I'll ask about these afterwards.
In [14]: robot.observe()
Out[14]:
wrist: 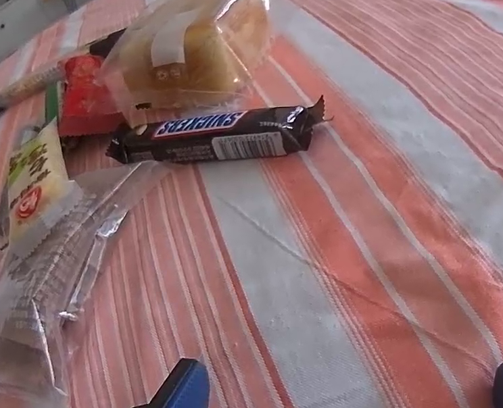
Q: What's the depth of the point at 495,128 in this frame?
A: 16 cm
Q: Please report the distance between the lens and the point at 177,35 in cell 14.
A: 19 cm
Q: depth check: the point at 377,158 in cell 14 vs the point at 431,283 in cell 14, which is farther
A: The point at 377,158 in cell 14
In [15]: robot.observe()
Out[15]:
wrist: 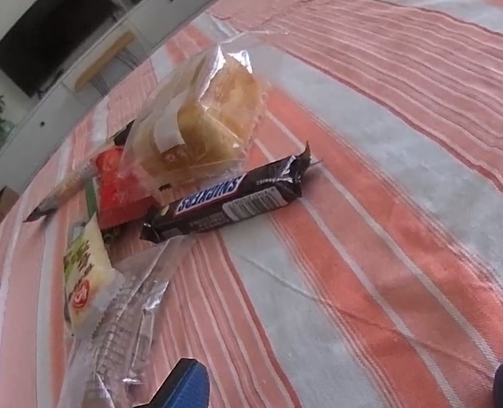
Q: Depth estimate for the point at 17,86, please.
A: 255 cm
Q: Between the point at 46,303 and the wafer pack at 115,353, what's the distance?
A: 18 cm
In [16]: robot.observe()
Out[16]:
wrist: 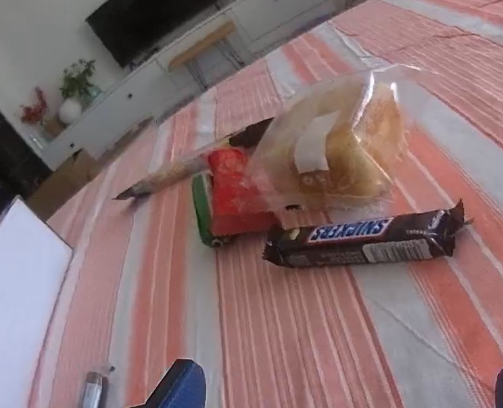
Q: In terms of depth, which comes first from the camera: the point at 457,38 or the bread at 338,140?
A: The bread at 338,140
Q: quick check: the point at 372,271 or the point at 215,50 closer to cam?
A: The point at 372,271
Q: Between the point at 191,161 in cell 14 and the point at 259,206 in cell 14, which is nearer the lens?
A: The point at 259,206 in cell 14
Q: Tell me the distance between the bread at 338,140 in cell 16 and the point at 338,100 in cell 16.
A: 4 cm
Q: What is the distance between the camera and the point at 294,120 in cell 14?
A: 17 cm
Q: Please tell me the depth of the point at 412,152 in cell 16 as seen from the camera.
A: 24 cm
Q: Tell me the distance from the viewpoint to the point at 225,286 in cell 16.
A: 26 cm
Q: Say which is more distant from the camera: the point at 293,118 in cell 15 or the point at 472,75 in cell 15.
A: The point at 293,118 in cell 15
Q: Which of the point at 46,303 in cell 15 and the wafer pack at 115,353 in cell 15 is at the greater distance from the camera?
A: The point at 46,303 in cell 15
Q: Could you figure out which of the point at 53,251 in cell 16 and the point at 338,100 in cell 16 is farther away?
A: The point at 53,251 in cell 16
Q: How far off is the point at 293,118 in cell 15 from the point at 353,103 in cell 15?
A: 4 cm
